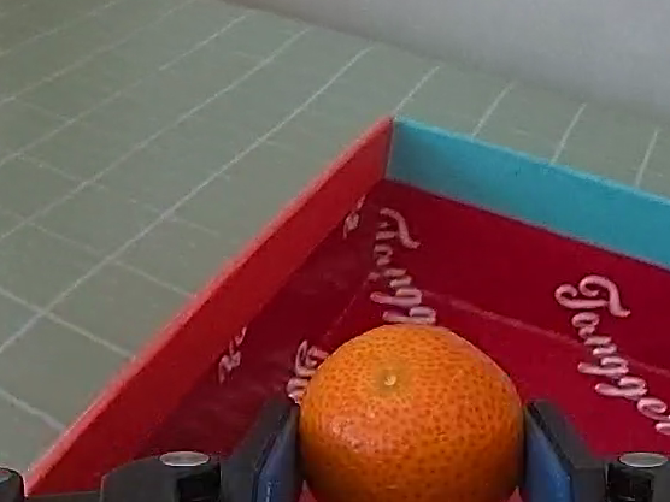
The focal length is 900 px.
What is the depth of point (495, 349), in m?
0.273
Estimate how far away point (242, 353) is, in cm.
21.0
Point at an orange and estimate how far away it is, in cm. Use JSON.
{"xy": [410, 418], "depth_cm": 12.2}
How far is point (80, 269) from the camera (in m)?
0.278
